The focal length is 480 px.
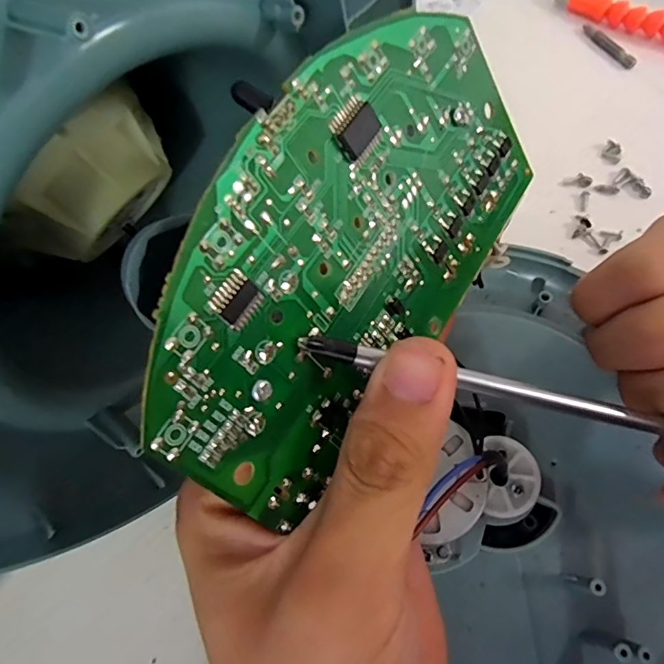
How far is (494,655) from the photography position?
18.5 centimetres

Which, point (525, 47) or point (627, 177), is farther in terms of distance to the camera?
point (525, 47)

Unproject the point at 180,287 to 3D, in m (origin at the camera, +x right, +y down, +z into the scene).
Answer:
(-0.030, -0.009, 0.094)

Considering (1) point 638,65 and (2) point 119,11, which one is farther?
(1) point 638,65

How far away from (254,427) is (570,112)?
0.34 meters

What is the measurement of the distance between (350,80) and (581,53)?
32.7 centimetres

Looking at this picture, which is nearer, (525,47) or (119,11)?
(119,11)

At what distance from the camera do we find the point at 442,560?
188 mm

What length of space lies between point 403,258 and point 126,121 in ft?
0.42

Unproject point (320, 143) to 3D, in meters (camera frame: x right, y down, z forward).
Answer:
(-0.003, -0.044, 0.113)

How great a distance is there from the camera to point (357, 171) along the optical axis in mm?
122

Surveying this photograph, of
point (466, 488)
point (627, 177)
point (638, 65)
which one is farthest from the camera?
point (638, 65)

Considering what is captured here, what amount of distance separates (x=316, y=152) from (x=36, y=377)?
0.395 feet

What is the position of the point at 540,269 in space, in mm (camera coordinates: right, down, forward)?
(113, -34, 261)

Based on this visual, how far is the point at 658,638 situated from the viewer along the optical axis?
0.20 m

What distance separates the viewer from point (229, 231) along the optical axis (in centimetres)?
10.0

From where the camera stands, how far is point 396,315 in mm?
136

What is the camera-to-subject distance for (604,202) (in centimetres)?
29.6

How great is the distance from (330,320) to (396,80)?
0.07 metres

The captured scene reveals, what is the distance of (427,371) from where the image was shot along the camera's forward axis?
106 millimetres

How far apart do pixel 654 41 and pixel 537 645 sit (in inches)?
15.63

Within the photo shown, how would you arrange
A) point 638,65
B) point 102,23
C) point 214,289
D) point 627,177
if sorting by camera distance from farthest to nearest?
point 638,65 → point 627,177 → point 102,23 → point 214,289

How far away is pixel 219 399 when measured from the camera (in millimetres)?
103
